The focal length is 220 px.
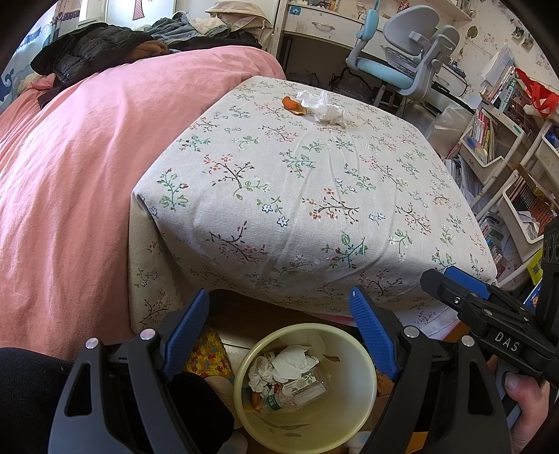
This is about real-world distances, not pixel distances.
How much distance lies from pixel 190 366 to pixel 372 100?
6.189ft

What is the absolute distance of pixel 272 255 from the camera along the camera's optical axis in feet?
0.64

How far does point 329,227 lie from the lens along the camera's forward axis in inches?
7.37

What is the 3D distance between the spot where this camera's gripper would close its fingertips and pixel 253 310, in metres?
0.45

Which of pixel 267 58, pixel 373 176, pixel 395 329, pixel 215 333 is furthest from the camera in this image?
pixel 267 58

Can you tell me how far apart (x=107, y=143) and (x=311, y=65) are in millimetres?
1764

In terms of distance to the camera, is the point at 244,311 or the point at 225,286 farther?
the point at 244,311

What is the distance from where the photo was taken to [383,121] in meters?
0.43

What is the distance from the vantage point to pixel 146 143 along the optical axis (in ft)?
0.69

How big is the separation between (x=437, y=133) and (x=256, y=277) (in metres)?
1.12

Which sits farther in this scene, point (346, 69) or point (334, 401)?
point (346, 69)

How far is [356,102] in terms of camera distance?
474 millimetres

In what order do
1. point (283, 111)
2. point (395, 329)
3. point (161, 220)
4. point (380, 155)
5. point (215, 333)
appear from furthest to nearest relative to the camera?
point (215, 333)
point (283, 111)
point (380, 155)
point (161, 220)
point (395, 329)

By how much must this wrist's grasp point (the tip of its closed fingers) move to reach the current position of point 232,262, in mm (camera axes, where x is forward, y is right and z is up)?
(81, -47, 6)

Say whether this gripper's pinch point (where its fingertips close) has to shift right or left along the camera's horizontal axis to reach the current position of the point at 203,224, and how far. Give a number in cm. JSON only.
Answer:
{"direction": "left", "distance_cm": 6.7}

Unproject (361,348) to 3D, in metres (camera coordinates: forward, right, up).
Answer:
(0.289, 0.129, -0.180)

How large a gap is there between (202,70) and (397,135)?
451 millimetres

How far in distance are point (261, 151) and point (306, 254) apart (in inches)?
5.36

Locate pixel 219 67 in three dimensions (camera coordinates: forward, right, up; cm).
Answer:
(38.3, -14.3, 39.9)

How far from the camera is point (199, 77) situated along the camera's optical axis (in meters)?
0.32

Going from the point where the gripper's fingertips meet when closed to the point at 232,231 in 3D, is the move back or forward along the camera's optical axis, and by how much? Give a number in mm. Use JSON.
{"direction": "forward", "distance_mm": 53}

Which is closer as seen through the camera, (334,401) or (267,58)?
(334,401)

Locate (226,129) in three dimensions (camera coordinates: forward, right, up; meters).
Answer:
(0.261, -0.072, 0.142)

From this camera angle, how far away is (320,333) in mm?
317

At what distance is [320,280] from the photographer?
21.9 centimetres

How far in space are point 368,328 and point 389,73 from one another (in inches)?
40.72

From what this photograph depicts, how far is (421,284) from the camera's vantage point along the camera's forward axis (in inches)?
5.56
